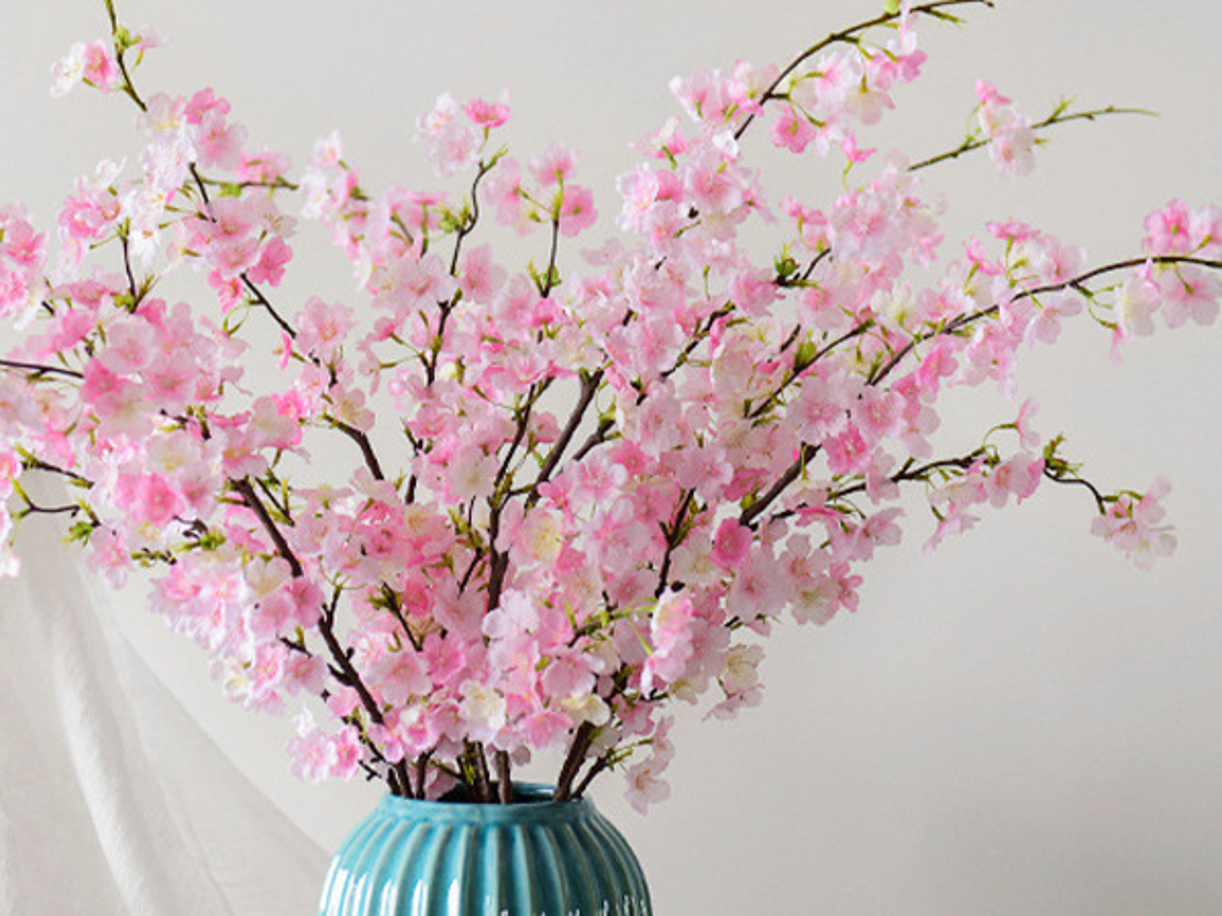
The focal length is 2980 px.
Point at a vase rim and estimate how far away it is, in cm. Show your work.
Position in the image: (488, 812)
Edge pixels: (380, 808), (592, 804)
Size in the image = sqrt((592 - 380)^2 + (808 - 804)^2) = 212 px
True size: about 11.7 cm
Distance = focal length * true size / size in the image = 2980 * 11.7 / 212 = 164.5 cm
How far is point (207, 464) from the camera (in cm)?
152.4
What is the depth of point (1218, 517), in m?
2.274
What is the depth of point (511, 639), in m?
1.566
